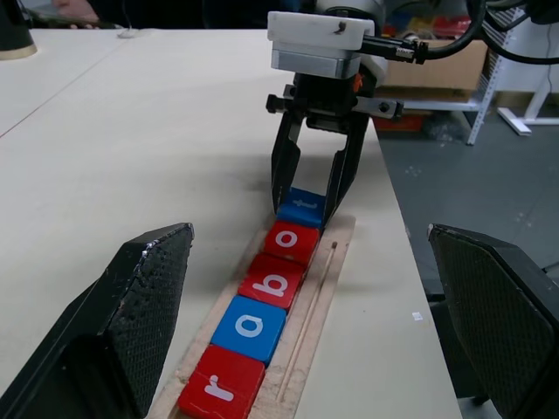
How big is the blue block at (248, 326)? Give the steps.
Physical size: about 3.1 cm
Edge pixels: (223, 316), (277, 338)
Apparent size = sqrt((277 - 223)^2 + (338 - 316)^2) = 58 px
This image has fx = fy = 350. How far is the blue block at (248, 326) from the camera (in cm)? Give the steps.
Depth = focal length * physical size / apparent size = 350 * 3.1 / 58 = 18.7 cm
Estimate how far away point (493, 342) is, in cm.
7.1
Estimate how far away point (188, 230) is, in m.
0.097
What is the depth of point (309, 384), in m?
0.166
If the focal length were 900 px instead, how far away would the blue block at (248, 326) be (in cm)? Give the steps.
Depth = focal length * physical size / apparent size = 900 * 3.1 / 58 = 48.1 cm
